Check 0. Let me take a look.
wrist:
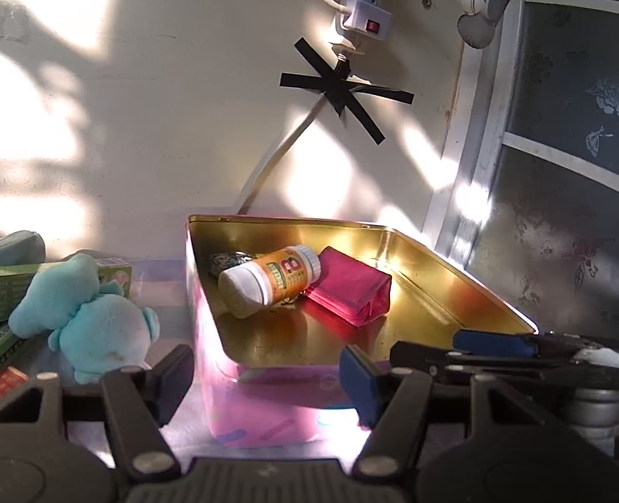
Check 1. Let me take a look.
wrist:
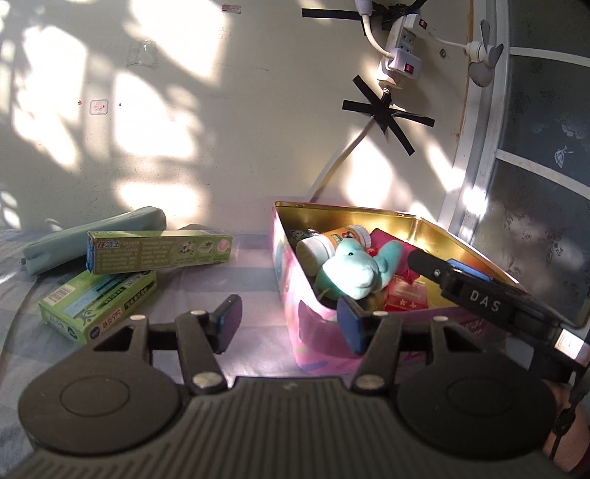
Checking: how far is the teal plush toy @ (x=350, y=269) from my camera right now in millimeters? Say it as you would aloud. Two hundred eighty-nine millimetres
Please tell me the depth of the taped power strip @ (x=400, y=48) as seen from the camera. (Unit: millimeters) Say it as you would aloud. Three hundred eighty millimetres
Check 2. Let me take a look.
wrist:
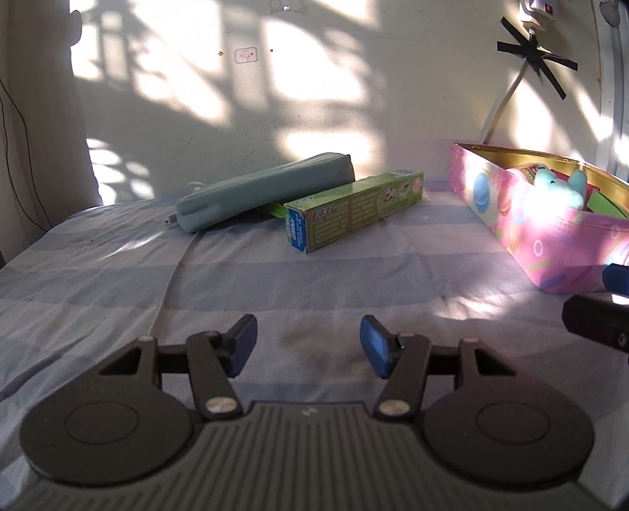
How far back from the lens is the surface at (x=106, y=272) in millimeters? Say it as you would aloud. Two hundred fifty-eight millimetres
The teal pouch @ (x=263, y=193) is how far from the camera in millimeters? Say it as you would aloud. Three hundred nine millimetres
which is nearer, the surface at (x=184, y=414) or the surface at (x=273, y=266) The surface at (x=184, y=414)
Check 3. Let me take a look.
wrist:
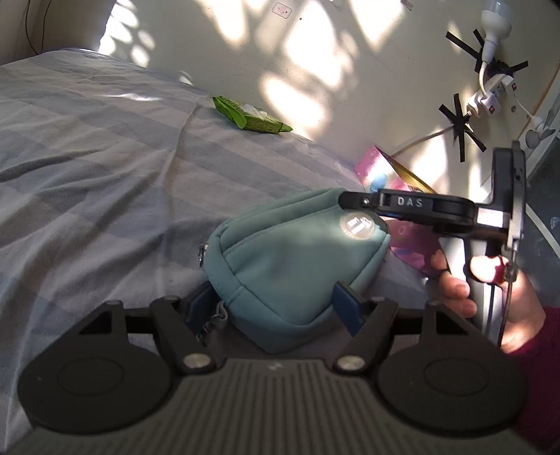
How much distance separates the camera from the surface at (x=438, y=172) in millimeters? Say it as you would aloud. Six hundred nine millimetres
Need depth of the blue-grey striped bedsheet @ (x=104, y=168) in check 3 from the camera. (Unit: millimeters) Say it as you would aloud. One hundred eighty millimetres
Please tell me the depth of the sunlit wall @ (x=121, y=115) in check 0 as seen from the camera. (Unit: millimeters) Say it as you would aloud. Three hundred eighty-eight millimetres
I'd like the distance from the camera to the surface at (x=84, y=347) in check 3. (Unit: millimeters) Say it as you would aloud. Fifty-four millimetres
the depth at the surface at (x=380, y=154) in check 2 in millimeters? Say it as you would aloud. Four hundred forty-two millimetres
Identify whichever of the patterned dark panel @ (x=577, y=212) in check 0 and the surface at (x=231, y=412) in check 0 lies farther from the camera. The patterned dark panel @ (x=577, y=212) in check 0
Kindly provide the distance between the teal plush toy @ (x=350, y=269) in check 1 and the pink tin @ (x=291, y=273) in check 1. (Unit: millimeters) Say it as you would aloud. Sixty-nine millimetres
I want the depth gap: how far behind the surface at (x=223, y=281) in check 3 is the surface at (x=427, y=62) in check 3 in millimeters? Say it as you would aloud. Two hundred eighty-nine millimetres
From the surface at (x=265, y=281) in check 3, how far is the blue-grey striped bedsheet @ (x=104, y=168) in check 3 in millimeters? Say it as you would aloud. One hundred sixty-three millimetres
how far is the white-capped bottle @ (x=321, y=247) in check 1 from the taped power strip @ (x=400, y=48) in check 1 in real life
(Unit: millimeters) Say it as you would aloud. Three hundred ninety millimetres
